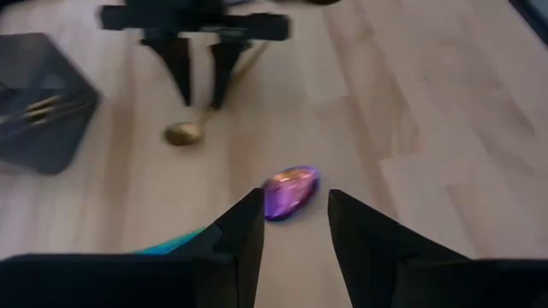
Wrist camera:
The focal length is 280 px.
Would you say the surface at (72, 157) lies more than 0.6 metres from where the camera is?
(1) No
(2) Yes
(1) No
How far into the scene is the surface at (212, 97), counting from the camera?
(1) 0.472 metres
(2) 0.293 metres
(2) 0.293 metres
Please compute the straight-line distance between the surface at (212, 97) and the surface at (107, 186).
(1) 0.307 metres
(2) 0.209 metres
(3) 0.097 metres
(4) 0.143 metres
(4) 0.143 metres
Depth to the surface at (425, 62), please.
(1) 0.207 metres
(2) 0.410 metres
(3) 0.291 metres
(3) 0.291 metres
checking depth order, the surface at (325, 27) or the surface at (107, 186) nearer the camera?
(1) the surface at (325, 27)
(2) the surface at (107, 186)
(2) the surface at (107, 186)
